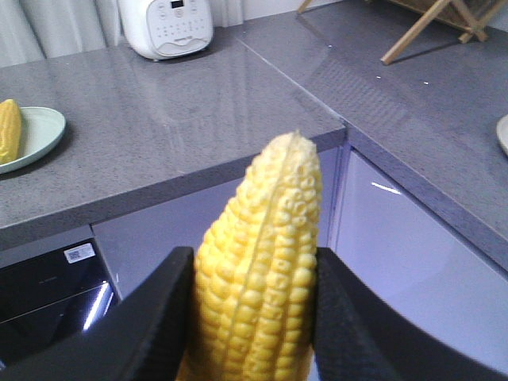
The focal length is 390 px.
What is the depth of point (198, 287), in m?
0.102
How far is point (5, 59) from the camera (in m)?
0.966
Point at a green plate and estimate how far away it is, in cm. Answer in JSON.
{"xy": [40, 127], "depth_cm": 71.4}
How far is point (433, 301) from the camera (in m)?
0.651
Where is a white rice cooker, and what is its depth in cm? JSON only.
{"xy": [171, 28], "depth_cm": 91.6}
